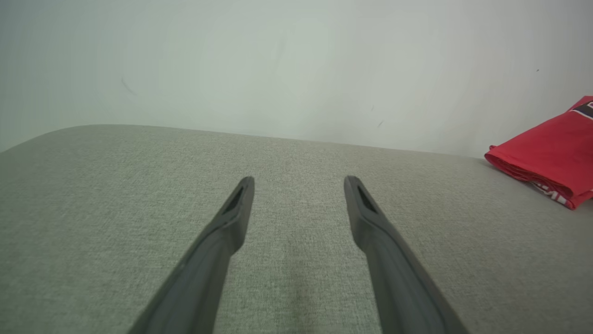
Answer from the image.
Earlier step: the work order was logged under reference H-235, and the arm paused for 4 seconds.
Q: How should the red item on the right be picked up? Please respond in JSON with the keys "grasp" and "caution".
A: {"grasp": "Pinch a folded edge or corner of the fabric gently", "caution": "Lift slowly so that the folds do not come undone"}
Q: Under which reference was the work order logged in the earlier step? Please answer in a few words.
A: Reference H-235
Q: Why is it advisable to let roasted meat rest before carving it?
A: Resting allows the juices to redistribute, so that less is lost when the meat is cut.
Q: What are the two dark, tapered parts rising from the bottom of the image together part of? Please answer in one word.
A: Gripper
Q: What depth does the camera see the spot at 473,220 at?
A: roughly 227 mm
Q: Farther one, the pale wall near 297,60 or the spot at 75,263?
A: the pale wall near 297,60
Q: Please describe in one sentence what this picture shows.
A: Two dark gripper fingers extend over a grey, textured surface in front of a pale wall, with a folded red fabric item at the right edge.
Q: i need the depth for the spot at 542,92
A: roughly 544 mm
